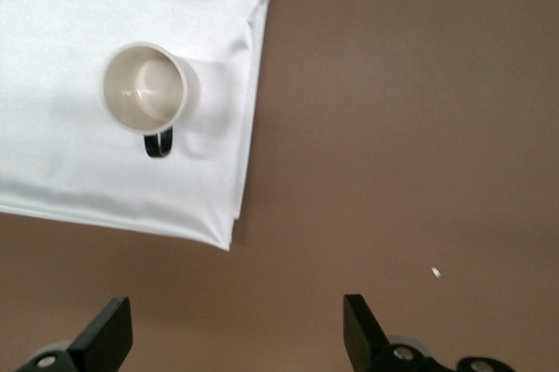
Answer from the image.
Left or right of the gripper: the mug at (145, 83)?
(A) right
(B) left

B

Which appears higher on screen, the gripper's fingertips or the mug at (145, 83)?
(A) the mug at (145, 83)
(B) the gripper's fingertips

A

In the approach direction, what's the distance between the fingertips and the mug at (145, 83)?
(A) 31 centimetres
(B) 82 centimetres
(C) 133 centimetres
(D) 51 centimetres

A

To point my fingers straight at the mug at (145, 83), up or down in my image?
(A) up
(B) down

A

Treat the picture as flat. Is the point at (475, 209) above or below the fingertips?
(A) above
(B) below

A

